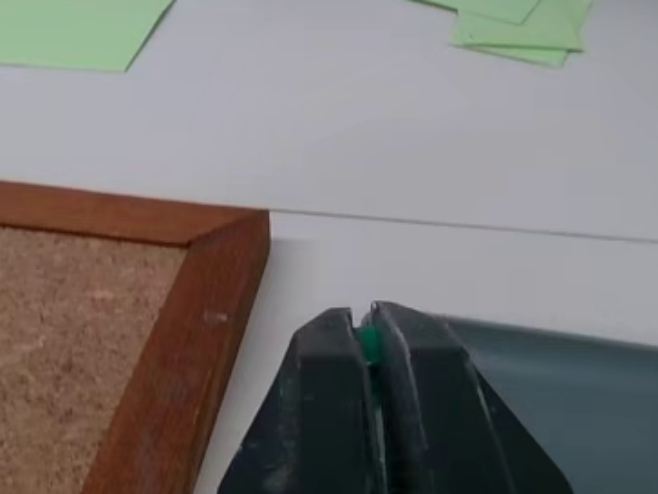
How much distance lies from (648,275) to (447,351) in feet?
0.54

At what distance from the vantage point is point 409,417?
2.79 inches

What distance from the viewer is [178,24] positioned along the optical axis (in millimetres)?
334

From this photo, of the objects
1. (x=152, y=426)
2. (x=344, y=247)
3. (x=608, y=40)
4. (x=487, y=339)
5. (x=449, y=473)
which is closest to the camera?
(x=449, y=473)

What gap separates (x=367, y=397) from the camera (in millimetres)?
72

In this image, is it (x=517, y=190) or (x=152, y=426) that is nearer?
(x=152, y=426)

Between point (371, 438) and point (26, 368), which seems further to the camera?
point (26, 368)

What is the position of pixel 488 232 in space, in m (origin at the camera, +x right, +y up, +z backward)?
(0.051, 0.005, -0.230)

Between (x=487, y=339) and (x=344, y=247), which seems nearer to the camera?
(x=487, y=339)

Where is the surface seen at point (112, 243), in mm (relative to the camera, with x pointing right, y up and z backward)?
(-61, 1, -198)

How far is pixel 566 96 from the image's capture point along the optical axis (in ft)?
0.98

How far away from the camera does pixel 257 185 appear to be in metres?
0.24

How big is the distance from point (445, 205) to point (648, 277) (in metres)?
0.07

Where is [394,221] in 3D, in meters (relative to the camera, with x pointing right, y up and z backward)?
(0.021, 0.008, -0.231)

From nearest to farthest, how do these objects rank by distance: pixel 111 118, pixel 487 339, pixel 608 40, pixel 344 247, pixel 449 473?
pixel 449 473, pixel 487 339, pixel 344 247, pixel 111 118, pixel 608 40

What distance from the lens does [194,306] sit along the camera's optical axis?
18.1cm

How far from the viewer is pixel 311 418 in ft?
0.23

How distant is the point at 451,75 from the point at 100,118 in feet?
0.48

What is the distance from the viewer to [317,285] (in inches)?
8.08

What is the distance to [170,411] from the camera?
15.8cm

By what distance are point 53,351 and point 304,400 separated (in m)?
0.12

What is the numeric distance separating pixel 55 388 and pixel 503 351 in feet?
0.36

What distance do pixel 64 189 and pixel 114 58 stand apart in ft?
0.37
